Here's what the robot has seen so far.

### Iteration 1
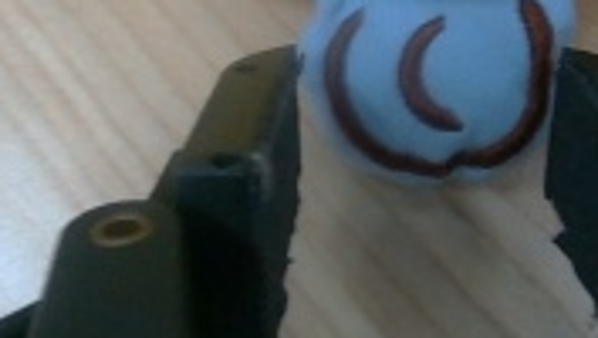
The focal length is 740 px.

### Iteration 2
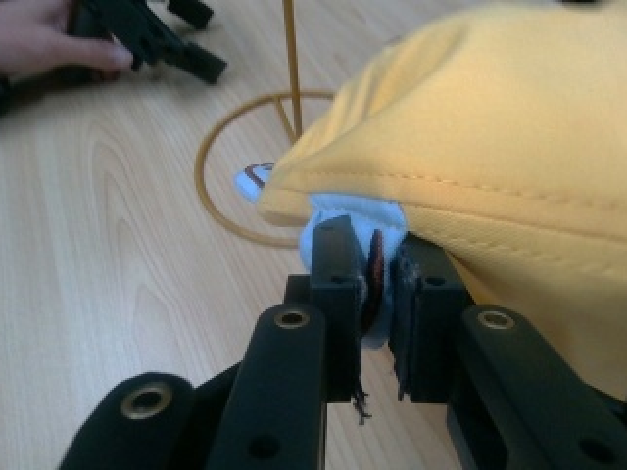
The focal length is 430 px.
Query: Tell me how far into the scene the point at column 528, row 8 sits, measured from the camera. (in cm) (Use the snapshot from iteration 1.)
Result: 11.3
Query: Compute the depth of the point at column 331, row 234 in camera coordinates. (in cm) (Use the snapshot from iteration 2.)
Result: 9.7
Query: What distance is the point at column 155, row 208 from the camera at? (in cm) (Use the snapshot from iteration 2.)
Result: 30.6
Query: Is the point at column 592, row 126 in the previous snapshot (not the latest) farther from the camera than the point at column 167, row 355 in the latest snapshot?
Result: no
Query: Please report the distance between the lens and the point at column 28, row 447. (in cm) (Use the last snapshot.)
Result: 22.0
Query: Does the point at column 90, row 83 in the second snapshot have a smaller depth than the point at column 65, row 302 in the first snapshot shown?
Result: no
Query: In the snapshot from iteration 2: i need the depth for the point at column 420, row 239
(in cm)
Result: 9.6
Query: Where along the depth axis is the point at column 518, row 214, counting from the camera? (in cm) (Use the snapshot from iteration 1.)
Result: 12.7
